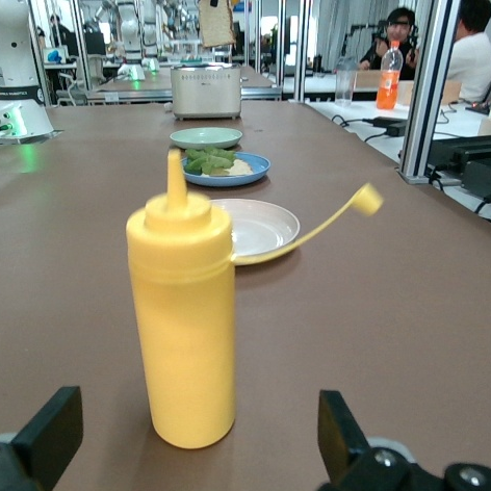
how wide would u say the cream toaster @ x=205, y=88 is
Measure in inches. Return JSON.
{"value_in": 9.5}
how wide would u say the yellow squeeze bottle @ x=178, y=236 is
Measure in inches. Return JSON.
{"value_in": 2.4}
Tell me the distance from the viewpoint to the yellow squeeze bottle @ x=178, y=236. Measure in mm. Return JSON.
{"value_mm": 209}
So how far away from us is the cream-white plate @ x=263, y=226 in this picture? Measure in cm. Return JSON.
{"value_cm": 59.6}
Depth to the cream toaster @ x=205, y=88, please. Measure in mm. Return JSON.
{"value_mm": 1420}
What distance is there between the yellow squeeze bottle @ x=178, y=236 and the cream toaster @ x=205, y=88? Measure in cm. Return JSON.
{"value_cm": 133.9}
